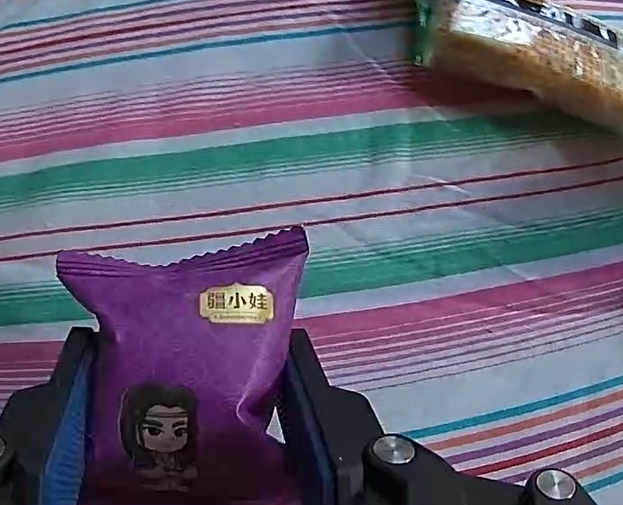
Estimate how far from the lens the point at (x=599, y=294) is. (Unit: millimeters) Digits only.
175

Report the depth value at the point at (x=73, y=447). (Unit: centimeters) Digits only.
8.8

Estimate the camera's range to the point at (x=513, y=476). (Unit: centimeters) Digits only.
15.3

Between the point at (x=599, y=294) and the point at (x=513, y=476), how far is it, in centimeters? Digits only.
6.7

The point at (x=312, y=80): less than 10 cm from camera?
no

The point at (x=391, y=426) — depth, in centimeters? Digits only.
15.8

